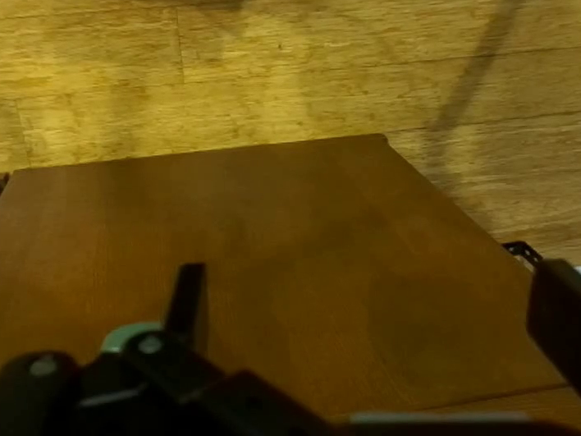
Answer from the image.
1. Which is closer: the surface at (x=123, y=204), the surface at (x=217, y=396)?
Going with the surface at (x=217, y=396).
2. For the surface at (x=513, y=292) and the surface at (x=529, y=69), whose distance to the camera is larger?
The surface at (x=529, y=69) is more distant.
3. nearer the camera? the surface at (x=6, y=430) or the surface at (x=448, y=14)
It looks like the surface at (x=6, y=430) is nearer.
